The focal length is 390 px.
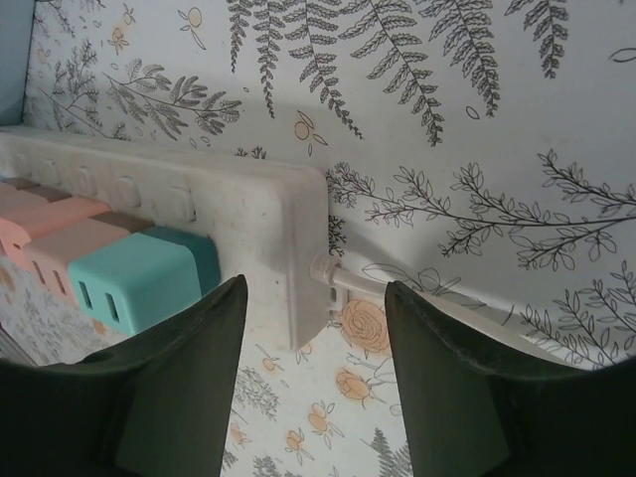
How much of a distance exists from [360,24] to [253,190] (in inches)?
2.72

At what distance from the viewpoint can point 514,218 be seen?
0.126 m

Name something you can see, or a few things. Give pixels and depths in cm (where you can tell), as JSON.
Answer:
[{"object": "pale pink plugs", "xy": [46, 224], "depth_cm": 19.1}, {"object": "boxy teal plastic plug", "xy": [134, 278], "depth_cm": 14.2}, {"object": "floral-print table cover", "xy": [497, 149], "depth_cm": 12.2}, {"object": "thin white cord", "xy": [348, 280]}, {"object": "long white plastic power strip", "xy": [248, 214], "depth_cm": 15.3}]

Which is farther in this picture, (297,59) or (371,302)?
(371,302)

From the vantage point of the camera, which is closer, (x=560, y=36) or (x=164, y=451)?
(x=164, y=451)

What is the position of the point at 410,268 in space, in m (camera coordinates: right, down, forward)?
(0.036, 0.013, 0.155)

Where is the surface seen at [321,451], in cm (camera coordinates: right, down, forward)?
(0.1, 12.8, 23.1)

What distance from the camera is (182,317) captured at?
101 mm

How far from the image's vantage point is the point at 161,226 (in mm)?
187

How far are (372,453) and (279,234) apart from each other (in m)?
0.136

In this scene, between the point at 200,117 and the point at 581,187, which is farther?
the point at 200,117

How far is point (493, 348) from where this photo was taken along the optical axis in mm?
81

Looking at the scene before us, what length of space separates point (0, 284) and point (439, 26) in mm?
648

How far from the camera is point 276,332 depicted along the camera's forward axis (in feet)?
0.558

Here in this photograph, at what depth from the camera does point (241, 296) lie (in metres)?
0.139

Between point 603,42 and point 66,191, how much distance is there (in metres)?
0.269

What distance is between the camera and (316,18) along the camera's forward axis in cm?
14.2

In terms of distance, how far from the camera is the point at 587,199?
4.44 inches
